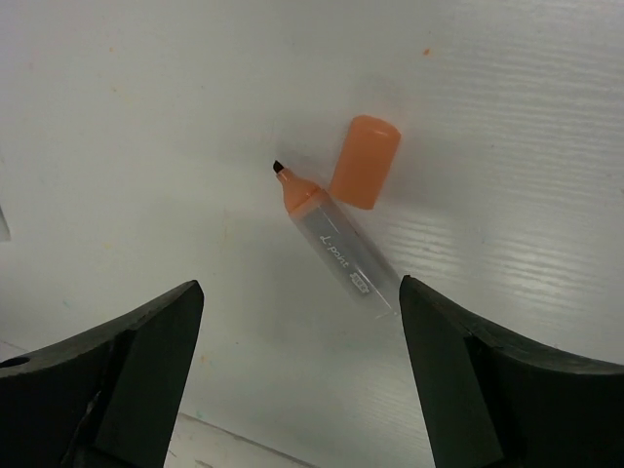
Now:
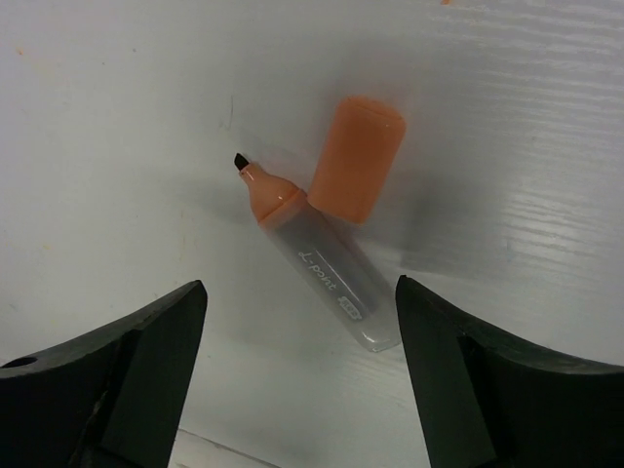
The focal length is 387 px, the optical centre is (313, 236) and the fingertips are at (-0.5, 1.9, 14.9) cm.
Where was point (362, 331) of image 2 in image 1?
[369, 304]
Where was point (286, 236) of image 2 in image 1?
[310, 224]
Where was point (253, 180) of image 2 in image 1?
[286, 180]
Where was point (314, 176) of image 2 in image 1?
[333, 177]
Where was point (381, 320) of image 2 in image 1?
[384, 294]
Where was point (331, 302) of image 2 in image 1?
[344, 279]
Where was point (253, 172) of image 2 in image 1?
[287, 174]
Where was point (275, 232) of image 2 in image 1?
[301, 221]
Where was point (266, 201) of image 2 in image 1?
[296, 197]
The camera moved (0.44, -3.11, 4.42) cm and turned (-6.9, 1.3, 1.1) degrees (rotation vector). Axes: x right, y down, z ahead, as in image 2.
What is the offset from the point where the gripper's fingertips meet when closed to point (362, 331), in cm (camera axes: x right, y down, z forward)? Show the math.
Same point in image 1: (369, 304)
Lens distortion: small
With the camera's turn undone = (369, 304) rotated by (6.9, -1.3, -1.1) degrees = (360, 256)
Shift in y = 256 − 331 = -75 px
Pixels from centre = 256 − 236 = 20 px
Depth = (focal length × move down − pixels from centre × move ahead) ÷ shift = (387 × (-3.11) − 20 × 4.42) ÷ (-75) = (-1203.57 − 88.4) ÷ (-75) = -1291.97 ÷ (-75) = 17.2 cm
Right of the camera = (x − centre x) × depth ÷ focal length = (362 − 313) × 17.2 ÷ 387 = 2.2 cm
Down from the camera = (y − centre y) × depth ÷ focal length = (331 − 236) × 17.2 ÷ 387 = 4.2 cm
Offset = (right, down, depth) − fingertips = (2.2, 4.2, 17.2) − (-0.5, 1.9, 14.9) = (2.7, 2.3, 2.3) cm
Would closing now pinch that exact spot? no
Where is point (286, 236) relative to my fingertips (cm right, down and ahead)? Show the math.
Same point in image 1: (310, 224)
Lens distortion: small
With the camera's turn undone = (310, 224) rotated by (6.9, -1.3, -1.1) degrees = (300, 177)
Shift in y = 177 − 236 = -59 px
Pixels from centre = 177 − 236 = -59 px
Depth = (focal length × move down − pixels from centre × move ahead) ÷ shift = (387 × (-3.11) − (-59) × 4.42) ÷ (-59) = (-1203.57 − (-260.78)) ÷ (-59) = -942.79 ÷ (-59) = 16.0 cm
Right of the camera = (x − centre x) × depth ÷ focal length = (286 − 313) × 16.0 ÷ 387 = -1.1 cm
Down from the camera = (y − centre y) × depth ÷ focal length = (236 − 236) × 16.0 ÷ 387 = 0.0 cm
Offset = (right, down, depth) − fingertips = (-1.1, 0.0, 16.0) − (-0.5, 1.9, 14.9) = (-0.6, -1.9, 1.1) cm
Would closing now pinch that exact spot? no
